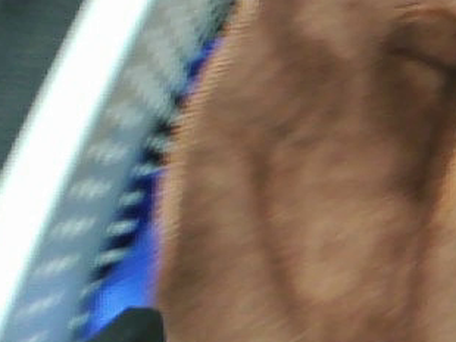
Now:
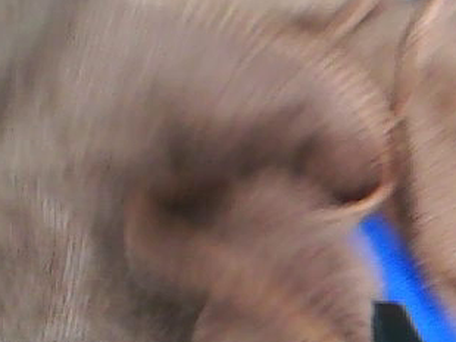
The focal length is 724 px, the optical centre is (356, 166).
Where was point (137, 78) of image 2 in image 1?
out of view
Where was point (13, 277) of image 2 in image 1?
[314, 92]
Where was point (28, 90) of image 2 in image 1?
out of view
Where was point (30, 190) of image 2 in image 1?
[327, 34]
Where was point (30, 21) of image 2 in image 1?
out of view
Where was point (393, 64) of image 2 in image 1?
out of view
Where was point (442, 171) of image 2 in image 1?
out of view
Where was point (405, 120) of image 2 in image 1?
out of view
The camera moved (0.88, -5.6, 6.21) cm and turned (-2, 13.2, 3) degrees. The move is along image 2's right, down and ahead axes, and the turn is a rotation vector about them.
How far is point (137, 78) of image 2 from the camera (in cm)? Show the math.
Same point in image 1: out of view, so can't triangulate
Depth by eye: about 17.2 cm
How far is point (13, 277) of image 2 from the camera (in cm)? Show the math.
Same point in image 1: (314, 92)
Lens distortion: too large to triangulate
Depth by eye: about 16.7 cm
